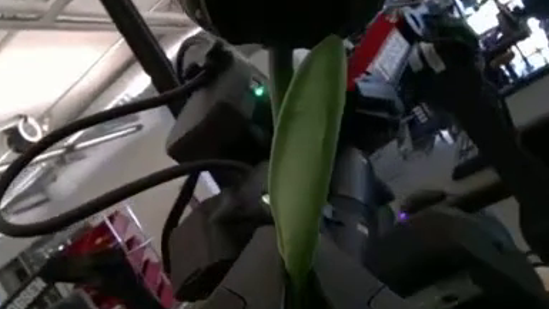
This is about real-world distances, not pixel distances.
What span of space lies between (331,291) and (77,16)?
425.7 centimetres

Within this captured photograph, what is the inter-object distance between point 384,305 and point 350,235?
0.640 feet

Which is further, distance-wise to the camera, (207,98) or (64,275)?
(64,275)

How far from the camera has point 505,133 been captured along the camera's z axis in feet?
1.78

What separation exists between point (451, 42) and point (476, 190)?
72.5 cm

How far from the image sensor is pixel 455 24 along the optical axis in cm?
51.5

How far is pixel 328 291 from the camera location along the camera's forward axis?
7.5 centimetres

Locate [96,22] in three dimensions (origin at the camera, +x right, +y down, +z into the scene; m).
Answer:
(-1.542, -1.145, 3.928)

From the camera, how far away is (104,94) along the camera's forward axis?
516.6 centimetres

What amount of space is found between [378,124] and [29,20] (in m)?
3.77

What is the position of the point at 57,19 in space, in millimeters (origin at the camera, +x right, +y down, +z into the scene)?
(-1747, -1091, 3637)

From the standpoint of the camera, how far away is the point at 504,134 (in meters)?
0.54

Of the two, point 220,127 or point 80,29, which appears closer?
point 220,127

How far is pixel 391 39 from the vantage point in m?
0.46

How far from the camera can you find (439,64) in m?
0.51

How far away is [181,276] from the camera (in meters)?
0.21

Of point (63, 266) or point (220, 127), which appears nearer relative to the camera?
point (220, 127)
